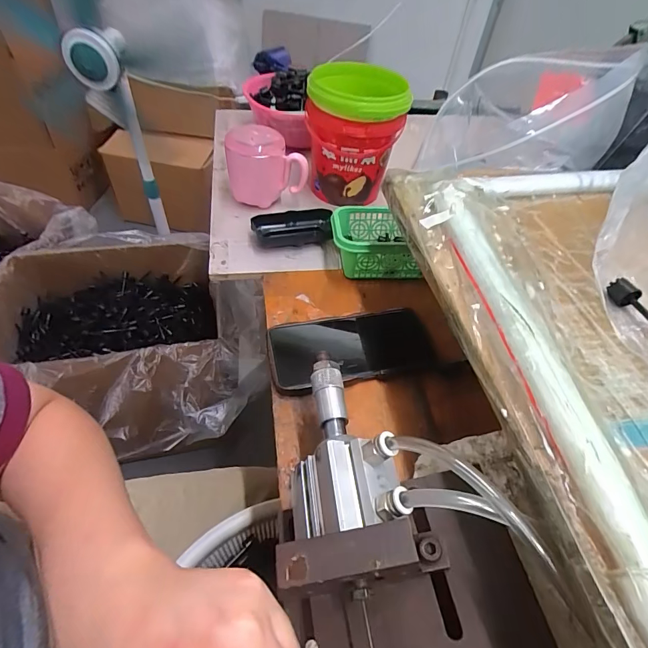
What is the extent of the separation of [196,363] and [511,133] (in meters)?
0.588

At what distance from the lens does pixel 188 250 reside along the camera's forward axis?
0.894 m

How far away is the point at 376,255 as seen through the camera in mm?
438

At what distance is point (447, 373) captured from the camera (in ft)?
1.227

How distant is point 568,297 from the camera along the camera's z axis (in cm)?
27.4

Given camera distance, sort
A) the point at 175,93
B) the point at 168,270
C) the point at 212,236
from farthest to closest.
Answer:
the point at 175,93 → the point at 168,270 → the point at 212,236

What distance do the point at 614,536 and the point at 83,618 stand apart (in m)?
0.228

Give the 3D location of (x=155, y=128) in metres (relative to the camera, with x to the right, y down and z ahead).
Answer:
(-0.641, -0.745, 1.460)

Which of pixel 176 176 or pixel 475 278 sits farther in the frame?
pixel 176 176

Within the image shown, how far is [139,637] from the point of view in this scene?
156mm

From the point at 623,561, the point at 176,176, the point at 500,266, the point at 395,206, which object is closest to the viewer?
the point at 623,561

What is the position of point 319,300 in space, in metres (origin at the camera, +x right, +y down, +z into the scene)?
(-0.005, -0.027, 0.446)

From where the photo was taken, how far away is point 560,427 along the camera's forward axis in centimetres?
19.0

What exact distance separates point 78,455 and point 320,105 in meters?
0.454

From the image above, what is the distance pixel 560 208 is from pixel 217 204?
42.5cm

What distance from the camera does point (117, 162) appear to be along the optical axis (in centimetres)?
148.7

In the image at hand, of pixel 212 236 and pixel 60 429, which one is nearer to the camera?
pixel 60 429

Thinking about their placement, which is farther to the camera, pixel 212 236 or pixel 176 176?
pixel 176 176

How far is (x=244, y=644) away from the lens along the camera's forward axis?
153 millimetres

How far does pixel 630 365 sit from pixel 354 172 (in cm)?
40.6

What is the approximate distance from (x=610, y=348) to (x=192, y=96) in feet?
3.969

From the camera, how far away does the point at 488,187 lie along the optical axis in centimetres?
34.5

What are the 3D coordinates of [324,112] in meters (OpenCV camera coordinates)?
(0.000, -0.267, 0.484)
